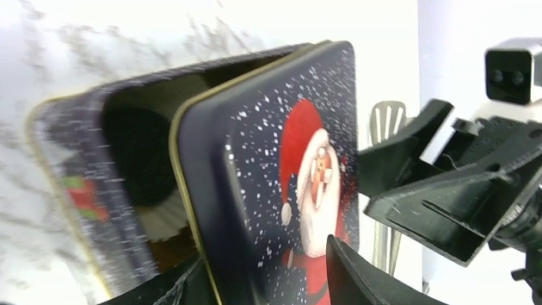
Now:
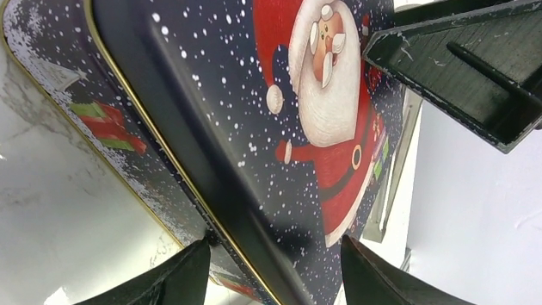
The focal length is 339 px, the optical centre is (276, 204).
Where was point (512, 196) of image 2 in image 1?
hidden
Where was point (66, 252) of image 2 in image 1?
out of view
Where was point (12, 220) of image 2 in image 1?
out of view
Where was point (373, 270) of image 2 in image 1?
on the gripper
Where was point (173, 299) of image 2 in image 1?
on the gripper
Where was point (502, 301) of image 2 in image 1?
out of view
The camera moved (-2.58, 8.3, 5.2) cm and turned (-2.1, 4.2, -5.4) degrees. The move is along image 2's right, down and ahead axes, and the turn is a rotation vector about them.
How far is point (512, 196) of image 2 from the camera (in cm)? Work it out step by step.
Match in image 1: hidden, so can't triangulate
Depth ≈ 60.9 cm
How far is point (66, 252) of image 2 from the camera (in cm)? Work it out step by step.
Match in image 1: out of view, so can't triangulate
Depth ≈ 12.8 cm
